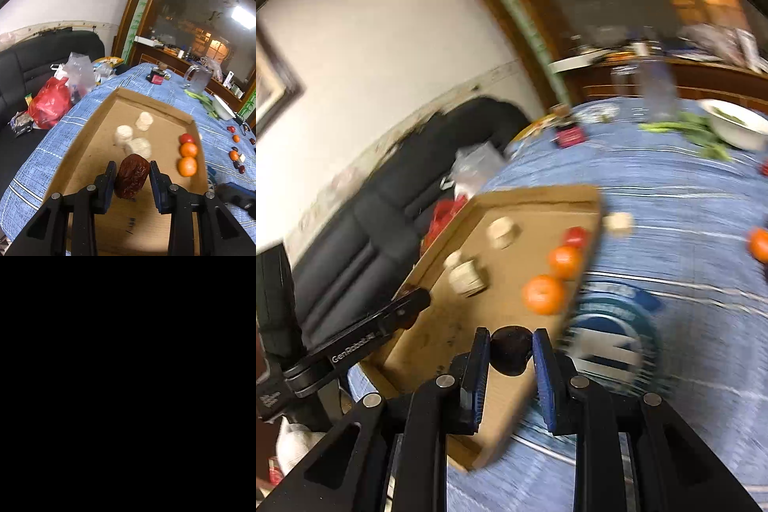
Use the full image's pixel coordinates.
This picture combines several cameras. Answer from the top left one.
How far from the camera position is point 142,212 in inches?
5.19

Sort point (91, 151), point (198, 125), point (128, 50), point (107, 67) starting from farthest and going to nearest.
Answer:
point (128, 50) → point (107, 67) → point (198, 125) → point (91, 151)

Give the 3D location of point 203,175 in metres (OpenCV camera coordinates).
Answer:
(0.129, 0.081, 0.166)

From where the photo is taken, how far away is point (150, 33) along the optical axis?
41.19 inches

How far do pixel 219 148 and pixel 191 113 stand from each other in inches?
5.75

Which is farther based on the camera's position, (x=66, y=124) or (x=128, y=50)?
(x=128, y=50)

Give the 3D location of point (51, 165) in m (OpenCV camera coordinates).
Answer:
(-0.108, 0.051, 0.141)

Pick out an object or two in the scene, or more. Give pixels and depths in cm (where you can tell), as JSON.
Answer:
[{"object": "wrinkled red date", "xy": [132, 176], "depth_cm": 9.9}, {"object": "white bowl", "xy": [222, 108], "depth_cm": 38.9}, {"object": "cardboard tray", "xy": [97, 138], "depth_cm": 20.2}, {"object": "small tomato", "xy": [186, 138], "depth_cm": 23.1}, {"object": "red bag", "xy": [50, 102], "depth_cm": 47.6}, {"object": "glass jug", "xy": [198, 80]}]

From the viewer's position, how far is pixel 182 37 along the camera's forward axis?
892 millimetres

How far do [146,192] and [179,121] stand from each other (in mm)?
200

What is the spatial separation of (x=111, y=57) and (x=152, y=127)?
122.1 cm

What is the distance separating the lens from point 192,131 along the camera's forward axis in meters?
0.26

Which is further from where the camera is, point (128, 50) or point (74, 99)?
point (128, 50)

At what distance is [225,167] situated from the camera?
235 mm

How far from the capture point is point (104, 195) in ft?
0.23

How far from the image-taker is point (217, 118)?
0.40 meters

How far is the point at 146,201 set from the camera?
0.14 metres

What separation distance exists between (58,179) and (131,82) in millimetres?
328
